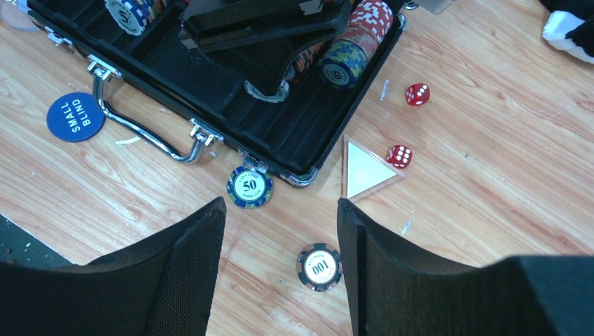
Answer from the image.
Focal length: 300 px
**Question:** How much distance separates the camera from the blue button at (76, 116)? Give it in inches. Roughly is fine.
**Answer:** Looks like 10 in.

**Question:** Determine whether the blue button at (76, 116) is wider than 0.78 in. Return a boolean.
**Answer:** True

